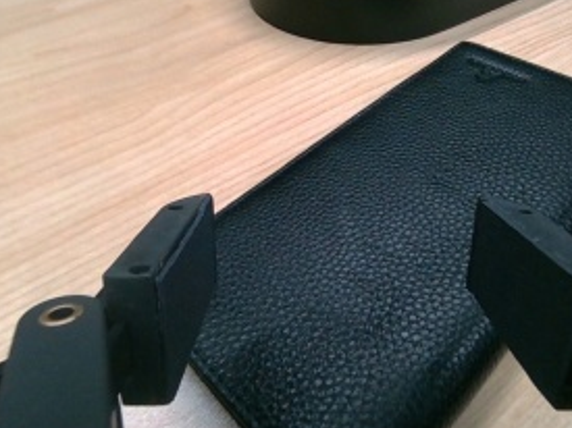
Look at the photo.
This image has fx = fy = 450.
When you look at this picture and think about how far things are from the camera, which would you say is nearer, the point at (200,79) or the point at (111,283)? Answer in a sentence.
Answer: I'd say the point at (111,283).
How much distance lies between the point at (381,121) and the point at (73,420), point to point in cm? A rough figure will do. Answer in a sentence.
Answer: The distance is about 15 cm.
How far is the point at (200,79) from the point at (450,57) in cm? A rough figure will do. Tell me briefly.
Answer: approx 12 cm
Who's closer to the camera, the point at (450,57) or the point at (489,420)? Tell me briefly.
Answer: The point at (489,420), it seems.
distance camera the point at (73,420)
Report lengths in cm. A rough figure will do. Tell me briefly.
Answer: About 5 cm.
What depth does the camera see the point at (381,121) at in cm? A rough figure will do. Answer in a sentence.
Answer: That's 18 cm.
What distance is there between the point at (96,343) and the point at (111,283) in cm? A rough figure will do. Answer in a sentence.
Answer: It comes to 1 cm.
